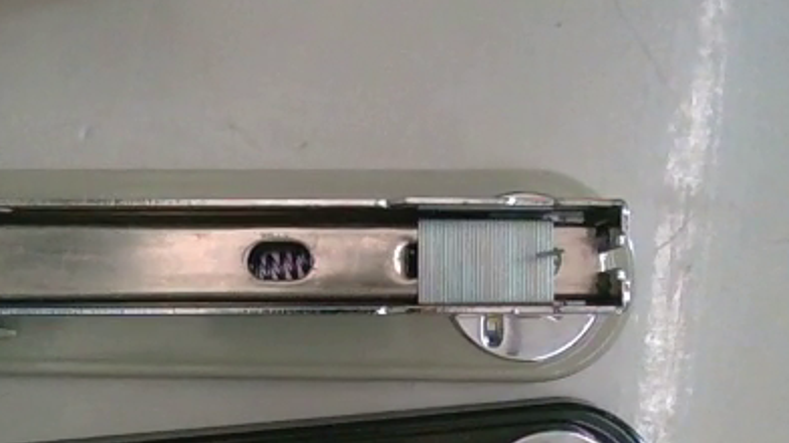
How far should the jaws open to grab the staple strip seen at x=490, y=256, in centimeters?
Somewhere near 1.2 cm.
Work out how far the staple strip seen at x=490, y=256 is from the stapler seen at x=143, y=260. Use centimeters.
4.8 cm
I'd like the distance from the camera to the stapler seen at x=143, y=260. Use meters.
Around 0.108 m.
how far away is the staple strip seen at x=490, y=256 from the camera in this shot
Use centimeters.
About 11.1 cm.
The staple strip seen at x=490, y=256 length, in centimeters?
I make the staple strip seen at x=490, y=256 about 2.0 cm.
